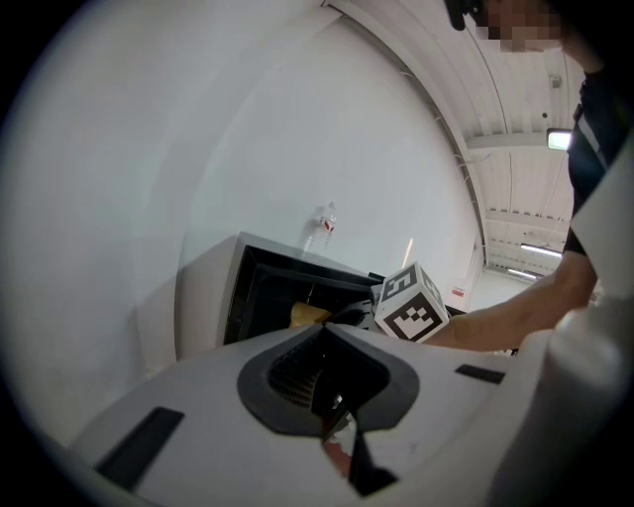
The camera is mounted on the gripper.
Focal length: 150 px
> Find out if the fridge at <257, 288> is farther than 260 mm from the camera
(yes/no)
no
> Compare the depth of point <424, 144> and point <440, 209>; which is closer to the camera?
point <424, 144>
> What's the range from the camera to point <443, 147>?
about 1116 mm
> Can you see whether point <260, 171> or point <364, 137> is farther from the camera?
point <364, 137>
